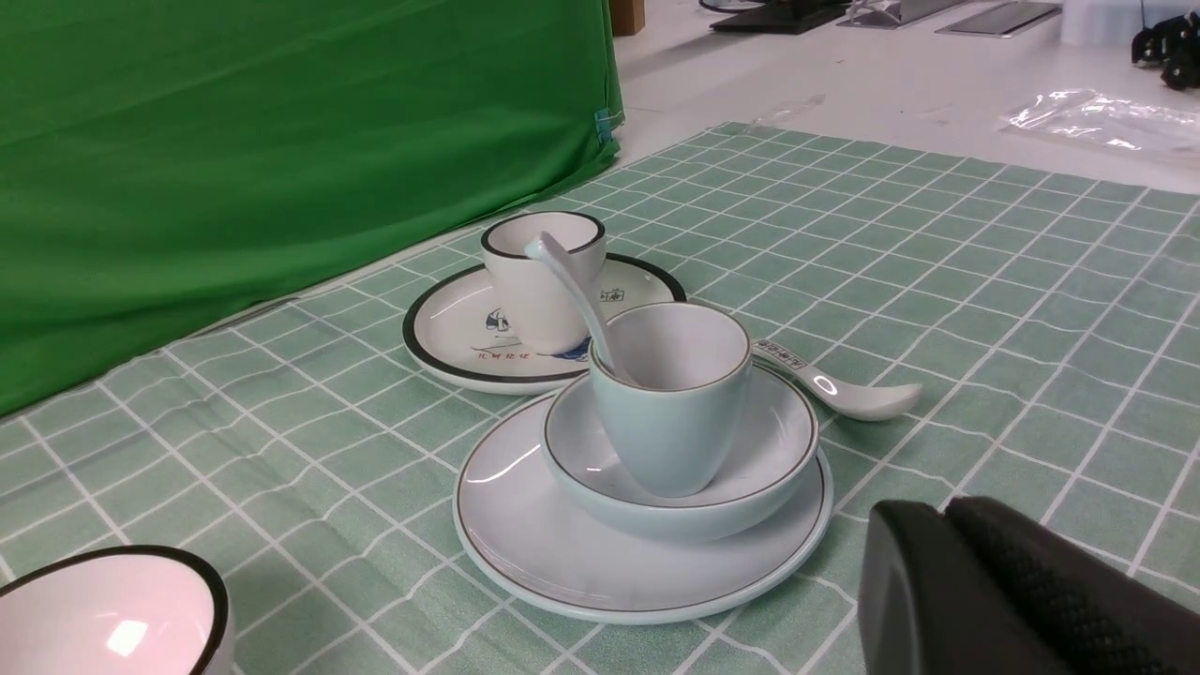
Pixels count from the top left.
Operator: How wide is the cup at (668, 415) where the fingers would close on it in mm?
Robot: about 68 millimeters
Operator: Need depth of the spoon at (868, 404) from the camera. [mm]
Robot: about 456 millimeters
